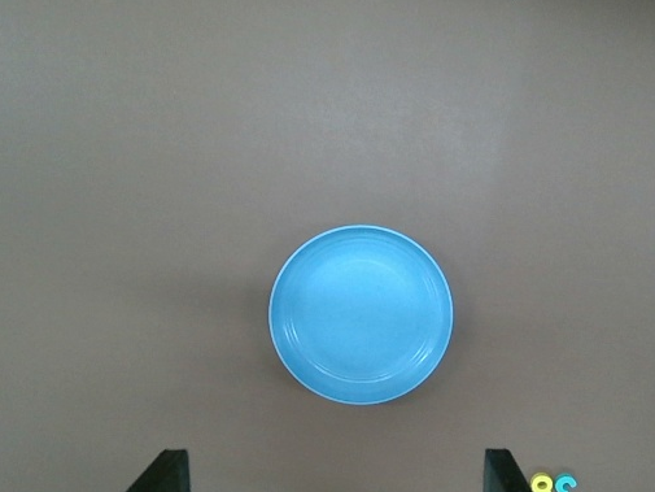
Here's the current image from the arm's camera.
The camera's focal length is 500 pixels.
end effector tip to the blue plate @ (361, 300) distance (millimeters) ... 395
